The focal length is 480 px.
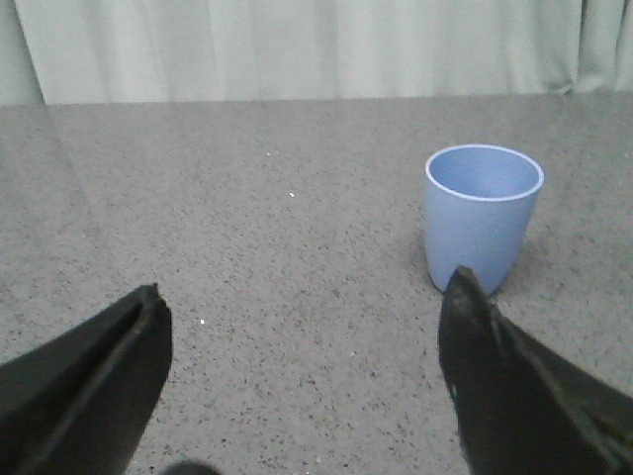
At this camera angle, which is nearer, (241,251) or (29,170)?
(241,251)

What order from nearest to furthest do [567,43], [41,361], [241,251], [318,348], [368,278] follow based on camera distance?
[41,361]
[318,348]
[368,278]
[241,251]
[567,43]

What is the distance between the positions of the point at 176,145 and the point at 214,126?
0.071m

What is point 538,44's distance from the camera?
696 mm

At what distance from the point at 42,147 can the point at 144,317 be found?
671 millimetres

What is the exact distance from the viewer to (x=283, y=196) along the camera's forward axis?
526 millimetres

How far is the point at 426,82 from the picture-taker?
733 mm

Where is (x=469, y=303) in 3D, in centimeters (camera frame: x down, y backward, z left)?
(1.8, -10.1, -3.1)

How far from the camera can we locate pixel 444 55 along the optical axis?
706 millimetres

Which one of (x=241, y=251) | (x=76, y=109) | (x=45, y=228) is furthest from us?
(x=76, y=109)

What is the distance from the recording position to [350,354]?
0.347 meters

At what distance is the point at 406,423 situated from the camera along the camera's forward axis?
0.990 ft

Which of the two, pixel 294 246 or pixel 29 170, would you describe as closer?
pixel 294 246

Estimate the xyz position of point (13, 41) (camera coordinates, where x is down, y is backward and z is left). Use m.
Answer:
(-0.265, -0.743, 0.462)

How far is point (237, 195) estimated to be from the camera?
1.744 ft

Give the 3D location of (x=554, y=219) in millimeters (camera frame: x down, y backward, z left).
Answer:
(4, -463, -225)

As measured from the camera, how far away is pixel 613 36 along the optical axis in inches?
26.43

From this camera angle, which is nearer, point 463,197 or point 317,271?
point 463,197

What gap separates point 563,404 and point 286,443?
0.255m

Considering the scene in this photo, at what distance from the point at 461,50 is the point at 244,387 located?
0.572 meters

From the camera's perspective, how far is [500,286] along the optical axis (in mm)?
394

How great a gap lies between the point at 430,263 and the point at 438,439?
5.30 inches

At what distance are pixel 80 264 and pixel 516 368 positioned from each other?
1.456 feet
